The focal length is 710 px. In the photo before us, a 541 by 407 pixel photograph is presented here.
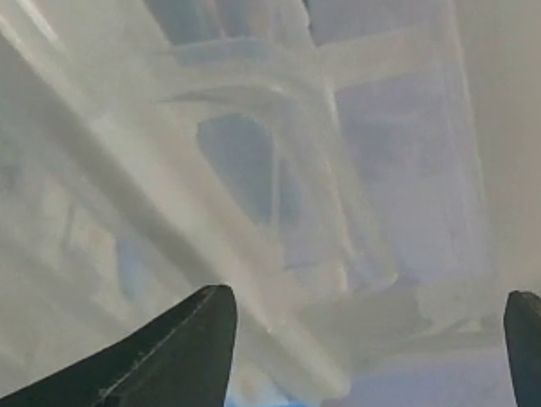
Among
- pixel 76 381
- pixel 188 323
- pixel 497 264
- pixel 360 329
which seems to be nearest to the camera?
pixel 76 381

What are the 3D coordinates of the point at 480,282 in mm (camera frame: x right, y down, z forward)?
(50, 19, 163)

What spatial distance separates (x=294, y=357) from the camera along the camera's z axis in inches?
7.37

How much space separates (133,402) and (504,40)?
0.075m

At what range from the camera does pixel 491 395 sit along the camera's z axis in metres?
0.672

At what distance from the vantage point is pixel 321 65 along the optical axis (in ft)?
0.380

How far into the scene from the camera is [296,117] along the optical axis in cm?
12.4

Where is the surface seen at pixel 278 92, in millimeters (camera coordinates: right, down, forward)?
(2, -19, 120)

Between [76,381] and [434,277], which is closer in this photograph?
[76,381]

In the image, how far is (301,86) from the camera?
11.9 cm

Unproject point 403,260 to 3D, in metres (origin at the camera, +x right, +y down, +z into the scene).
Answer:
(0.031, 0.013, 0.159)

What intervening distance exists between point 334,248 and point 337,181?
2.4 cm

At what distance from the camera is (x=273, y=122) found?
12.5 centimetres

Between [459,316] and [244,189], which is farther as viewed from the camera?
[459,316]

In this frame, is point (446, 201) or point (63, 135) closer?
point (63, 135)

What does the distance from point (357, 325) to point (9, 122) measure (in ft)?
0.341

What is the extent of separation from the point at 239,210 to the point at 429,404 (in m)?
0.602

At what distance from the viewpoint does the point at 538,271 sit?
0.160 metres

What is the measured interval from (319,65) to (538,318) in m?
0.059

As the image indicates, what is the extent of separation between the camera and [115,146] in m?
0.120

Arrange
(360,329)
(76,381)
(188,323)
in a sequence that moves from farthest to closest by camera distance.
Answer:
(360,329) → (188,323) → (76,381)

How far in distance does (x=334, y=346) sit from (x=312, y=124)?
0.089 m

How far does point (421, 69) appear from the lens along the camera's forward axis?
0.113m
